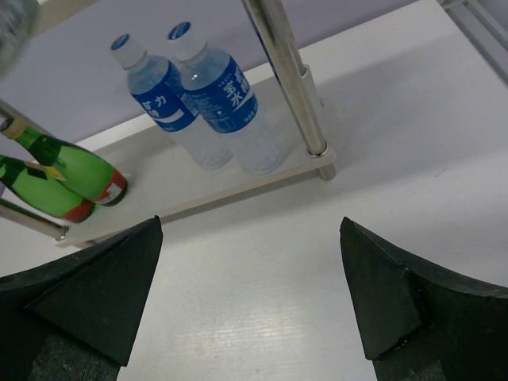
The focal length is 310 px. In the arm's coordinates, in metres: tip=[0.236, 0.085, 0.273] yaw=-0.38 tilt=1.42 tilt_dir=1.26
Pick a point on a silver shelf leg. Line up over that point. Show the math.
Silver shelf leg: at (267, 15)
Where the gripper would land: (349, 314)
Gap right in the picture ~ 0.006 m (measured in the arm's xy plane; from this camera angle, the point appears left of the landing spot)
Gap up in the picture ~ 0.191 m
Picture right, in the arm's axes = (cos(yaw), sin(yaw)) = (cos(-0.38), sin(-0.38)) = (0.929, -0.371)
Picture up, in the arm's axes = (-sin(yaw), cos(yaw)) = (0.371, 0.929)
Move = gap right * picture right + gap up * picture up = 0.006 * (0.929, -0.371) + 0.191 * (0.371, 0.929) = (0.076, 0.175) m
New position = tip + move = (0.236, 0.085) + (0.076, 0.175) = (0.312, 0.260) m
Distance to move = sqrt(0.076**2 + 0.175**2) = 0.191 m
Lined up already (within 0.02 m)? 0.191 >= 0.02, so no
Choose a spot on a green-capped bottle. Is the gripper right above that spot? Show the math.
Green-capped bottle: at (80, 170)
Where the gripper would land: (349, 314)
Gap right in the picture ~ -0.333 m
Gap up in the picture ~ 0.191 m
Picture right, in the arm's axes = (cos(yaw), sin(yaw)) = (cos(-0.38), sin(-0.38)) = (0.929, -0.371)
Picture up, in the arm's axes = (-sin(yaw), cos(yaw)) = (0.371, 0.929)
Move = gap right * picture right + gap up * picture up = -0.333 * (0.929, -0.371) + 0.191 * (0.371, 0.929) = (-0.238, 0.301) m
New position = tip + move = (0.236, 0.085) + (-0.238, 0.301) = (-0.002, 0.386) m
Distance to move = sqrt((-0.238)**2 + 0.301**2) = 0.384 m
Lined up (within 0.02 m)? 0.384 >= 0.02, so no
